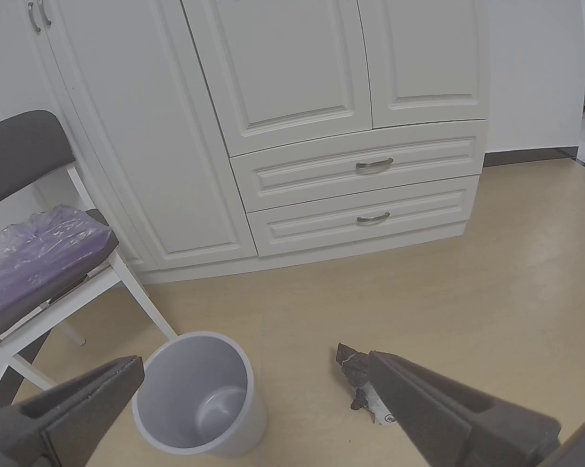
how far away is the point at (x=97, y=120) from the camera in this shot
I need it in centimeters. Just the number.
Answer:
51
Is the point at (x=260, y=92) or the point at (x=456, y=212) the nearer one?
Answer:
point at (x=260, y=92)
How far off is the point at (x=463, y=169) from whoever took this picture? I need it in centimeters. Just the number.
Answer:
71
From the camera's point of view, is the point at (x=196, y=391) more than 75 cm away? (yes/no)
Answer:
No
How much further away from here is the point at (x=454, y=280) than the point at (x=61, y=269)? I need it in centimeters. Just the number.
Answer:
42
